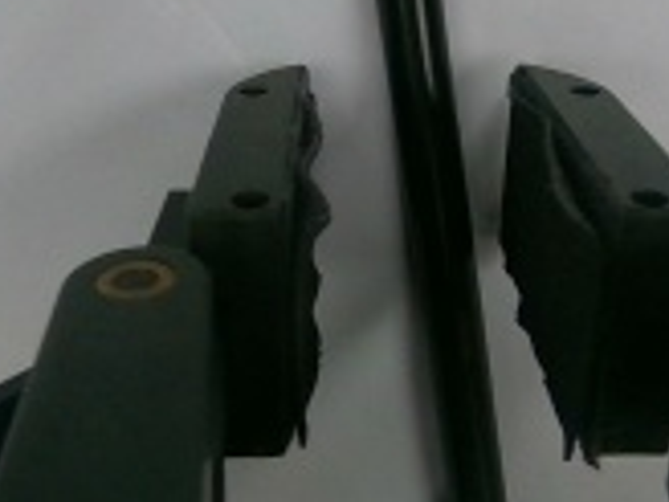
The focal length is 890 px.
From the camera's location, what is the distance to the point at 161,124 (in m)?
0.105

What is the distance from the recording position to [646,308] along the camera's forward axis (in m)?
0.076

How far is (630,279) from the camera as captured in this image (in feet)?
0.244

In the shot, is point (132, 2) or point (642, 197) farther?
point (132, 2)

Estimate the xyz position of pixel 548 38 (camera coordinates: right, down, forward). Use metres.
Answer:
(0.026, -0.026, 0.105)

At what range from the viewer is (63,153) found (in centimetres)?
10.5

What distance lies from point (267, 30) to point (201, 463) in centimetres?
6.0

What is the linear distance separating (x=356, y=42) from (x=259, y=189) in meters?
0.035

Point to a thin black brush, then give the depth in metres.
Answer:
[434,238], 0.108 metres

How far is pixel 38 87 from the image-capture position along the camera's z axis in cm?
10.3

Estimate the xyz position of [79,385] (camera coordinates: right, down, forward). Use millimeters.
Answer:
(-17, 9, 62)

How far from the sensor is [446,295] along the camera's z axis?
11.1 cm

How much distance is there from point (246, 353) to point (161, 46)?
4.3 cm

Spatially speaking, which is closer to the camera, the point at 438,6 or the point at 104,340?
the point at 104,340

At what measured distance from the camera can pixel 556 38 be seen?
105 millimetres

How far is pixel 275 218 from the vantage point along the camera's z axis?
0.242 feet

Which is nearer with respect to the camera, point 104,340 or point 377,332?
point 104,340
